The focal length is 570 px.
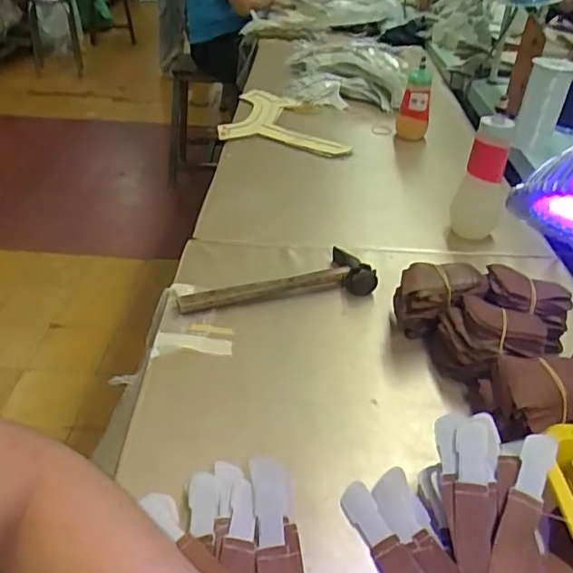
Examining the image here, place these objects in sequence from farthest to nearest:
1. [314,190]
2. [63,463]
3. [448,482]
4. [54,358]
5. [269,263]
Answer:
[54,358] → [314,190] → [269,263] → [448,482] → [63,463]

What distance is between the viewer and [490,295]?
0.628m

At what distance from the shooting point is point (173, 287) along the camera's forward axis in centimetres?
69.8

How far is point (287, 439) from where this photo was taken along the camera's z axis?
0.529 meters

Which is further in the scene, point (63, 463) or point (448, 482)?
point (448, 482)

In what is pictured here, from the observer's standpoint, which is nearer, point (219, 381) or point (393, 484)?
point (393, 484)

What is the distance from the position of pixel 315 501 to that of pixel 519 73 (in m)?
1.073

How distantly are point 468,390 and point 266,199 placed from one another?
27.53 inches

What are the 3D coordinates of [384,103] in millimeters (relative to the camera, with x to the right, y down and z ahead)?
(226, -420, 1319)

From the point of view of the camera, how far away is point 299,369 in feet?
1.989

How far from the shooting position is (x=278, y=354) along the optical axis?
2.051 feet

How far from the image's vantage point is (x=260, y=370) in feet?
1.976

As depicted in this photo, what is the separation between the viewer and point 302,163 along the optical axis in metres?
1.126

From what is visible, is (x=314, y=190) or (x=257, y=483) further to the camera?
(x=314, y=190)

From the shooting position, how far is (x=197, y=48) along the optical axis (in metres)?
2.446

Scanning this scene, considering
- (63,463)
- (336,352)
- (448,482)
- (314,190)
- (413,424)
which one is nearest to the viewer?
(63,463)

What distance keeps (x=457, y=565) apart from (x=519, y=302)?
302 mm

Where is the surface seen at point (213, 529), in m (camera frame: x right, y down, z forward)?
(-0.056, 0.186, 0.440)

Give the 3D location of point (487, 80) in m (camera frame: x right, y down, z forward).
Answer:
(0.499, -0.513, 1.427)

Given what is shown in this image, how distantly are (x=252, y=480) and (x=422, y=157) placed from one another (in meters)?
0.827

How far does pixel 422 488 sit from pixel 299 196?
0.798m

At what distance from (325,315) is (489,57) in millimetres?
1014

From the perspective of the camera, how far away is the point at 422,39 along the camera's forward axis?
6.152 feet
